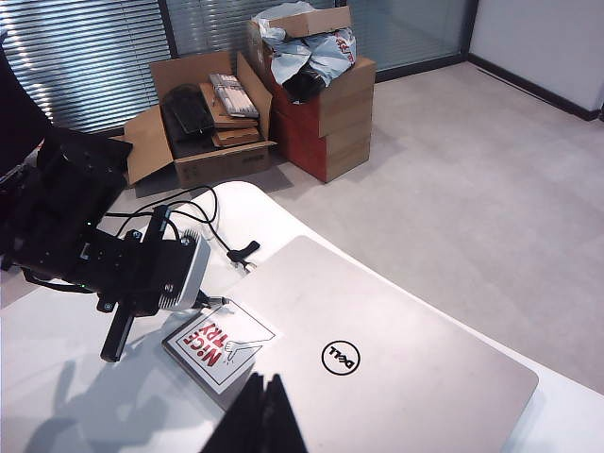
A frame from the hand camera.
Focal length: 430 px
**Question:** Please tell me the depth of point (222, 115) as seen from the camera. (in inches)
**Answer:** About 73.7 in.

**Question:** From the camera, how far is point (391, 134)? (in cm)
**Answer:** About 214.7 cm.

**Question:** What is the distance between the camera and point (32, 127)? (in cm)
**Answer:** About 143.6 cm.

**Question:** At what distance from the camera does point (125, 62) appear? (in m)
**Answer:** About 1.973 m.

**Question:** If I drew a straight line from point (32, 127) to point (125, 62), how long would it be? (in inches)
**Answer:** About 27.0 in.

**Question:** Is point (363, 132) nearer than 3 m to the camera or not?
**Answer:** Yes.

